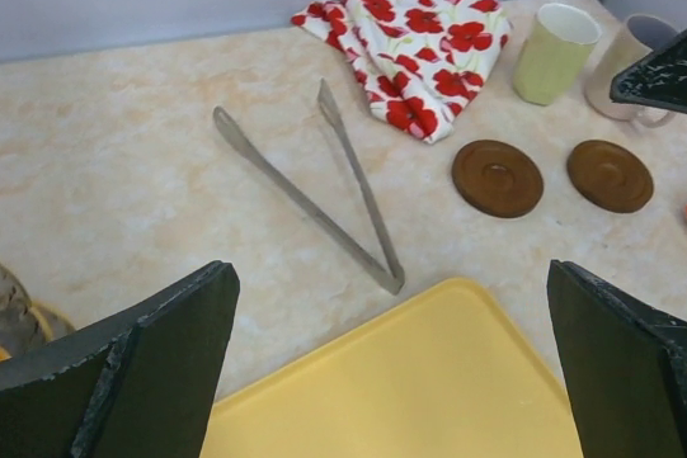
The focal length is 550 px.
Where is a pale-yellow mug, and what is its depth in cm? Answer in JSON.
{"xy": [565, 32], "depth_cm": 71.3}
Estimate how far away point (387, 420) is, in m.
0.454
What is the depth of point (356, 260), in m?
0.545
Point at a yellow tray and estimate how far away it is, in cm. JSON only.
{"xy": [413, 419], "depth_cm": 45.8}
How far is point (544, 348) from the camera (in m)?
0.527
